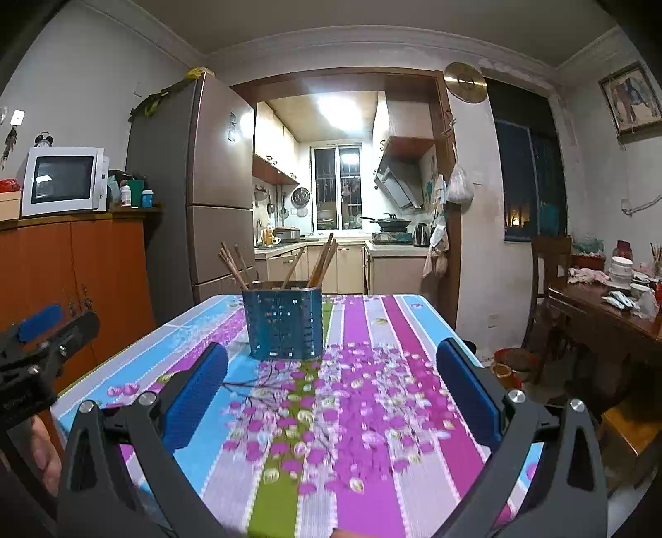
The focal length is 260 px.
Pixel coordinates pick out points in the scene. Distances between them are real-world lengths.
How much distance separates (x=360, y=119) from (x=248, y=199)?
84.48 inches

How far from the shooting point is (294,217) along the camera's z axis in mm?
3747

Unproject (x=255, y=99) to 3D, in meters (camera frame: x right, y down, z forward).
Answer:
(-0.630, -1.420, 1.652)

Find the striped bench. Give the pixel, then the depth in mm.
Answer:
(372, 414), 306 mm

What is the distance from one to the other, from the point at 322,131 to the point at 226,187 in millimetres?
2538

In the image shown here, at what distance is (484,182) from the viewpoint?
1.404m

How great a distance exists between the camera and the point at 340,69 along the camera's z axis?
53.32 inches

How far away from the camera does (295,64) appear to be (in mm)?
1374

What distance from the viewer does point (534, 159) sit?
1.393m

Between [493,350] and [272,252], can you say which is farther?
[272,252]

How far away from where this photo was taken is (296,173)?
11.109ft

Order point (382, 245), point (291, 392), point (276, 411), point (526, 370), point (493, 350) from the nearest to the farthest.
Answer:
1. point (276, 411)
2. point (291, 392)
3. point (526, 370)
4. point (493, 350)
5. point (382, 245)

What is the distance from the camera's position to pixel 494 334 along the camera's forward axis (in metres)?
1.575

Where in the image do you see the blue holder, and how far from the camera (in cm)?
(282,323), 44.3 cm

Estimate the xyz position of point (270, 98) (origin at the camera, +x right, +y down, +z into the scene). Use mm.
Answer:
(-502, -1420, 1662)

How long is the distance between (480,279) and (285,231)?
2.415m

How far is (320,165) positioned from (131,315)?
11.429 feet

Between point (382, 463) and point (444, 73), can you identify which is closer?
point (382, 463)

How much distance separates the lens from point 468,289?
153.5 centimetres
